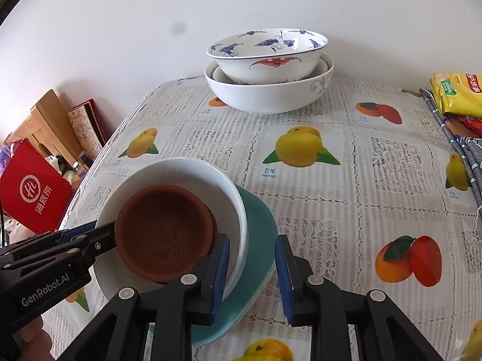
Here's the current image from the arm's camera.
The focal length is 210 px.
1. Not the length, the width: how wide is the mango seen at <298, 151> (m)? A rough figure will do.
Approximately 0.06 m
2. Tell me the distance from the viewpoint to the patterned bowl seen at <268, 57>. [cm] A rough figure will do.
Approximately 20 cm
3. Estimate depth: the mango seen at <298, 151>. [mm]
Approximately 237 mm
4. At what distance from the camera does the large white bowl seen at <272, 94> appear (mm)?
Approximately 229 mm
